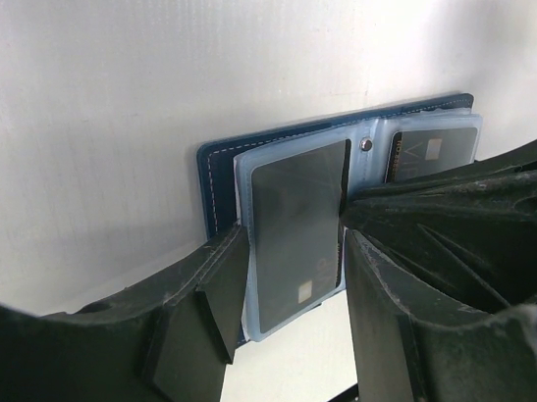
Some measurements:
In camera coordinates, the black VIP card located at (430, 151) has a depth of 19 centimeters.
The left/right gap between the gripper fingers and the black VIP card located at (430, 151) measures 7 centimeters to the right.
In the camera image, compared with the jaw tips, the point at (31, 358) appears lower.
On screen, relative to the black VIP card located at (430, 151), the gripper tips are lower.
